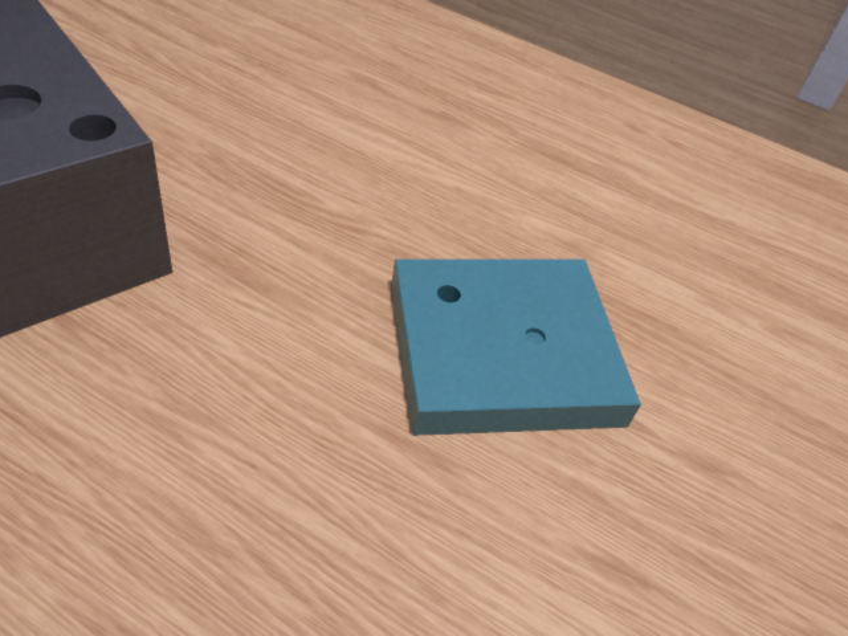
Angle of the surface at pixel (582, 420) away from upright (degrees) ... 0 degrees
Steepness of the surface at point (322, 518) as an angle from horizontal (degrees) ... 0 degrees
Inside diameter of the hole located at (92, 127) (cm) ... 1.9 centimeters
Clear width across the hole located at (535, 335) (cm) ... 1.0 centimeters
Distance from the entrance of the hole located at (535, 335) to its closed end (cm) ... 0.3 centimeters
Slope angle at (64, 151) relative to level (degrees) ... 0 degrees
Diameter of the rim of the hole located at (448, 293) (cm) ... 1.2 centimeters
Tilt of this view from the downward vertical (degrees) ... 43 degrees
